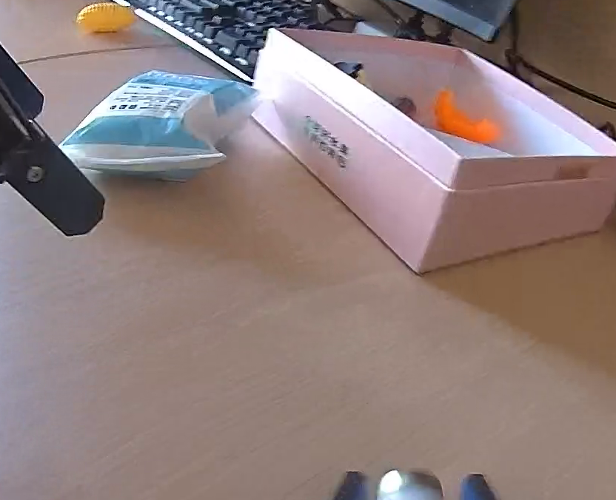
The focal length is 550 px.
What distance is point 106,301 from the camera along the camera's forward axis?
0.749ft

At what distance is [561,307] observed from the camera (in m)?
0.291

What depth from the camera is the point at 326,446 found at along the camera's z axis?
190 mm

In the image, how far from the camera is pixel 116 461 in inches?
6.66

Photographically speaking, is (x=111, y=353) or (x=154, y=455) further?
(x=111, y=353)

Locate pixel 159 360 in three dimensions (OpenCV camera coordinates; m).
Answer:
(-0.059, 0.041, 0.208)

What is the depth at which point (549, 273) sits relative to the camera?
318 millimetres

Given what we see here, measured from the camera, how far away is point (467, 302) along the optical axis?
0.276 m

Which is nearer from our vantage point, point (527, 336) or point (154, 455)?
point (154, 455)

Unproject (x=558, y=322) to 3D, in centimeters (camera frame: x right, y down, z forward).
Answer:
(13.6, 3.7, 27.9)

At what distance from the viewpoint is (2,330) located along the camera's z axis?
20.4cm

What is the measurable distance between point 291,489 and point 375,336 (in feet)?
0.290

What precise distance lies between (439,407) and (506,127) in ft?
1.002

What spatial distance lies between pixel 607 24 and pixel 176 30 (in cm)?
42.3

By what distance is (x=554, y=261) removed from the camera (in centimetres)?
33.2

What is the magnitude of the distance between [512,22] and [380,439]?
52.5cm

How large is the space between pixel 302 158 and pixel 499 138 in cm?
18.8

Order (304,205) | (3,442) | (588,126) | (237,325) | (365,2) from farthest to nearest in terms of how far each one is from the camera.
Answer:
(365,2), (588,126), (304,205), (237,325), (3,442)

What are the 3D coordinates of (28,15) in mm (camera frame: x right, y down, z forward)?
(-349, -299, 576)

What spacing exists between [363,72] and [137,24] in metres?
0.298

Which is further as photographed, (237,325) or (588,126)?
(588,126)

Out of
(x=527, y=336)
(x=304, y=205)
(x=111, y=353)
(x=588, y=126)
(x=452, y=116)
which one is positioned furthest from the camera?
(x=452, y=116)

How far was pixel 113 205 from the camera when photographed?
0.939ft
